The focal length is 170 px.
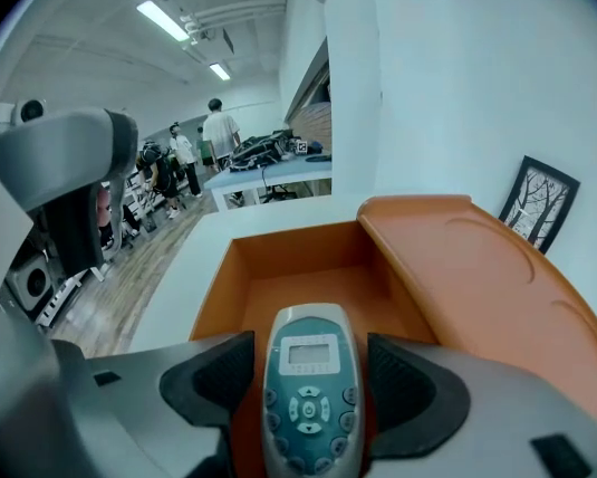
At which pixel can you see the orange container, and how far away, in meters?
(302,268), 0.166 meters

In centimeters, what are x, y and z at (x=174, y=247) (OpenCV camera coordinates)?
(-157.5, 8.4, 188.9)

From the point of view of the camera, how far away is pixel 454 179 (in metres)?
0.313

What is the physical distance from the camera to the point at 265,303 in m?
0.145

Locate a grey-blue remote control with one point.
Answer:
[307, 360]

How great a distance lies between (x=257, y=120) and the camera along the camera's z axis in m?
4.259

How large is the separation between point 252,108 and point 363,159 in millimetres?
5205

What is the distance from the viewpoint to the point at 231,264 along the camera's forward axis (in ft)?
0.445

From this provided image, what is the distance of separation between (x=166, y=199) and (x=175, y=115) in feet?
11.590

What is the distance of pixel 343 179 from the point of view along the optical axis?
0.617 m

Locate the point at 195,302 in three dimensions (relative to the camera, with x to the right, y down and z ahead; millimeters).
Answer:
(-118, 70, 168)

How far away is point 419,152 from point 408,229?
0.373 meters

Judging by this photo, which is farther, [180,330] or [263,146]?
[263,146]

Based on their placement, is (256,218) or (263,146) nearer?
(256,218)

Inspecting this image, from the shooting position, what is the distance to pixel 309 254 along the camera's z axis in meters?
0.157

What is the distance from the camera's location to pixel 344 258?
16.2cm

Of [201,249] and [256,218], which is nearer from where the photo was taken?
[201,249]

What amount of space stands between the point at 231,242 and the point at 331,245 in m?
0.090

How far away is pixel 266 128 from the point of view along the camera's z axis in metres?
4.415
